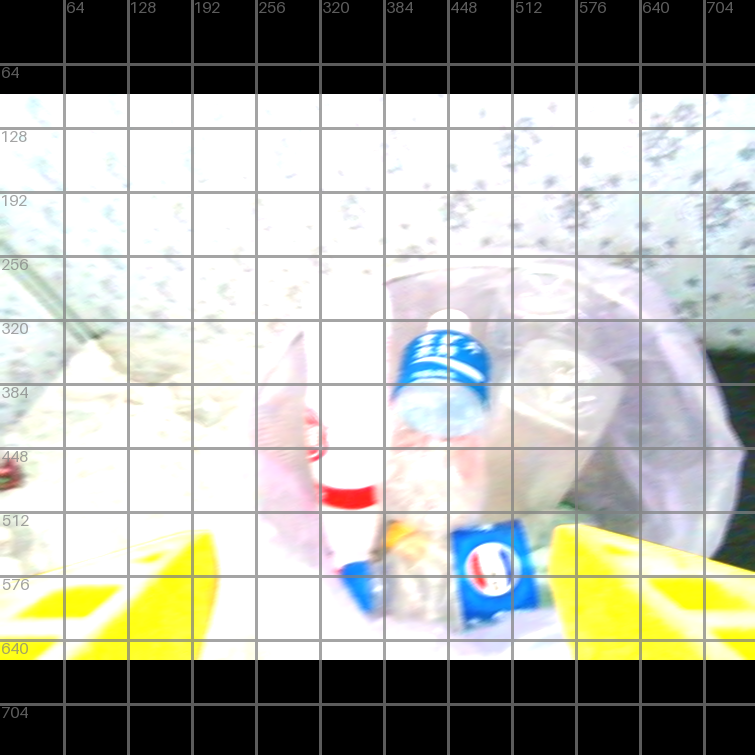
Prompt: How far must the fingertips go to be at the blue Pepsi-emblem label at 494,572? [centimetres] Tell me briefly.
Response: 18.0 cm.

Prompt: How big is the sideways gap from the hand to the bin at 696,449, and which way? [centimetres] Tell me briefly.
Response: Probably 14.9 cm to the right.

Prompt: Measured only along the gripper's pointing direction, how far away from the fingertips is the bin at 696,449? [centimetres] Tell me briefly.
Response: Approximately 11.0 cm.

